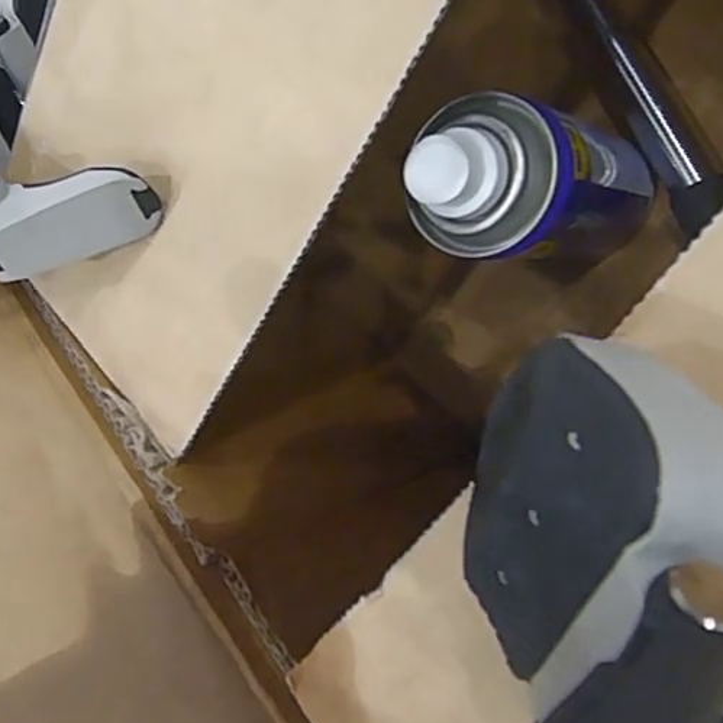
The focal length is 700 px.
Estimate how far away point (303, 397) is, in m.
0.259
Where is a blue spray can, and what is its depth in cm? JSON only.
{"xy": [506, 181], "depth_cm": 16.4}
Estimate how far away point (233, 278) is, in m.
0.177
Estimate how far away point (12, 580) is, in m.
0.200
